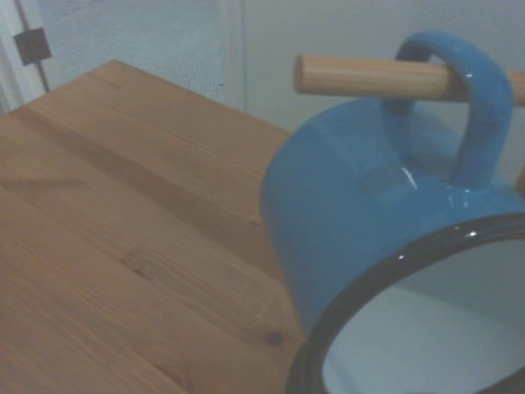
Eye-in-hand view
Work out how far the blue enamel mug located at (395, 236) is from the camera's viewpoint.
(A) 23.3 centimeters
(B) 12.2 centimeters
B
